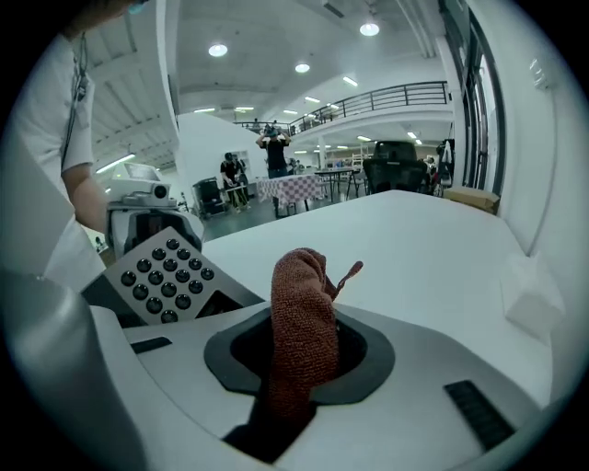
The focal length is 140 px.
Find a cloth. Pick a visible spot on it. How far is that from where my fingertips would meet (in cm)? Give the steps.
Where the fingertips would meet: pixel (291, 297), depth ≈ 10.7 cm
Cloth: pixel (293, 189), depth ≈ 186.0 cm
Ahead = object depth − fingertip depth = 186.0 − 10.7 = 175.3 cm
Right of the fingertips ≈ -9.5 cm
Down from the fingertips ≈ -64.0 cm
Straight-line distance = √(ahead² + right² + down²) = √(175.3² + (-9.5)² + (-64.0)²) = 186.9 cm
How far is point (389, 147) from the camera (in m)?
0.810
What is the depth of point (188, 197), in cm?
287.1
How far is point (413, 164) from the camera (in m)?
0.772
